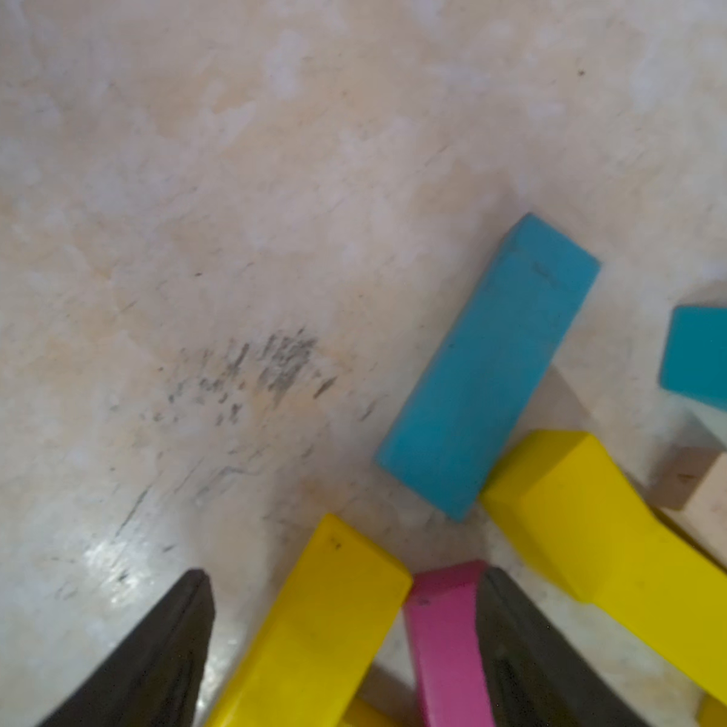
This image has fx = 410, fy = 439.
Q: If the pink block located at (442, 629) is to end up where the yellow block located at (306, 629) is now, must it go right or left in the camera view?
A: left
Q: If sunlight bounced off a mirror at the yellow block located at (306, 629) and landed on the pink block located at (442, 629), which way in the frame would the reflected light travel, left or right?
A: right
